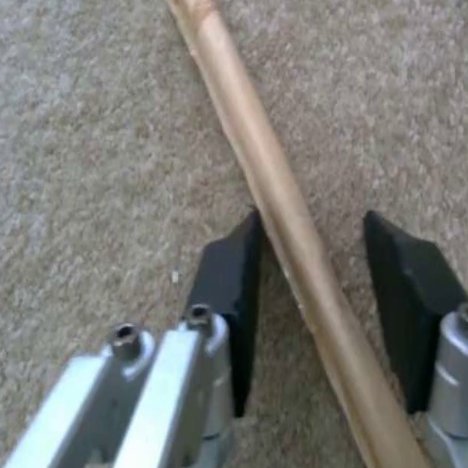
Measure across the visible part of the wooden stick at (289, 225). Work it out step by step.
True size ≈ 1.6 cm
Edge pixels: (268, 236), (311, 216)
Size in pixels = √((311 - 268)² + (236 - 216)²) = 47 px
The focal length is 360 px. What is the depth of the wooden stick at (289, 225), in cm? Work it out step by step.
Distance from the camera = focal length × true size / size in pixels = 360 × 1.6 / 47 = 12.3 cm
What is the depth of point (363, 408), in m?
0.102
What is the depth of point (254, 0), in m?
0.160
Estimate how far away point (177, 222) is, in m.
0.136
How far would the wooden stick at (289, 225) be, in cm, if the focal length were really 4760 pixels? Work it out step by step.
Distance from the camera = focal length × true size / size in pixels = 4760 × 1.6 / 47 = 162.0 cm
